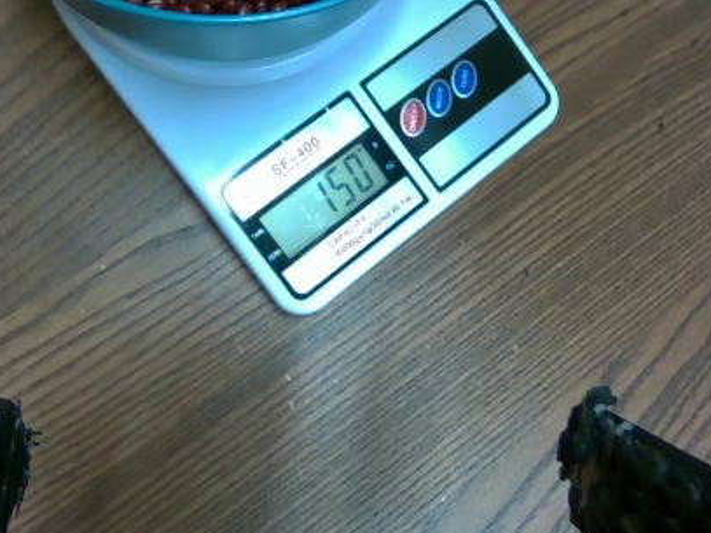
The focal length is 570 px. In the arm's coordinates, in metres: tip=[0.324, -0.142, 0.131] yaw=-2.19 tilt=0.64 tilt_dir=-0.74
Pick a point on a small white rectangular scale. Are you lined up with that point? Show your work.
Small white rectangular scale: at (324, 154)
Where the gripper would land if lowered straight down: (273, 374)
Gap right in the picture: about 0.018 m
Gap up in the picture: about 0.087 m
Picture right, in the arm's axes = (cos(yaw), sin(yaw)) = (cos(-2.19), sin(-2.19)) = (-0.580, -0.814)
Picture up, in the arm's axes = (-sin(yaw), cos(yaw)) = (0.814, -0.580)
Move = gap right * picture right + gap up * picture up = 0.018 * (-0.580, -0.814) + 0.087 * (0.814, -0.580) = (0.060, -0.065) m
Target = tip + move = (0.324, -0.142) + (0.060, -0.065) = (0.384, -0.207) m
Distance to move = sqrt(0.060^2 + (-0.065)^2) = 0.088 m
Lined up (within 0.02 m)? 0.088 >= 0.02, so no
